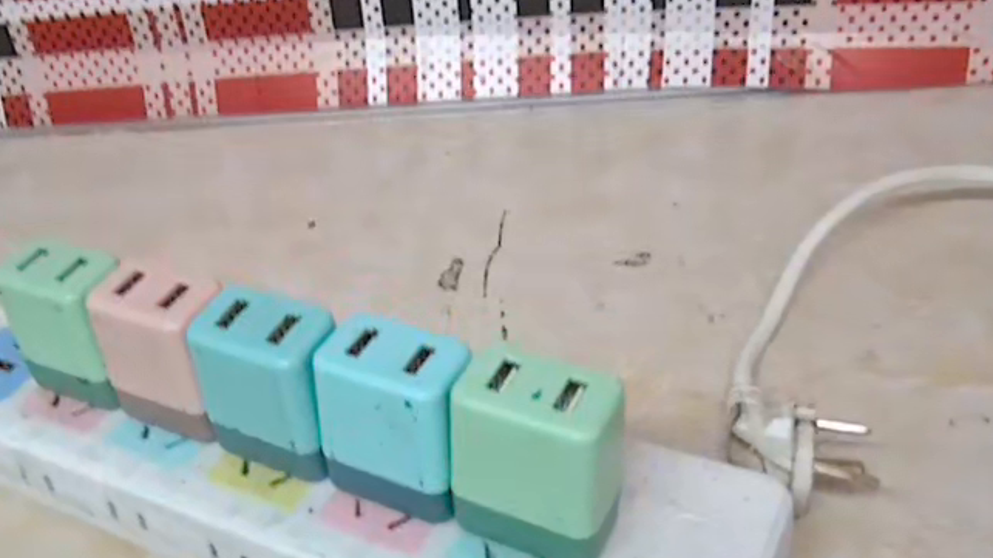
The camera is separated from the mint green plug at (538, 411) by 254 mm.
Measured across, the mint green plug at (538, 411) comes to 44 mm.
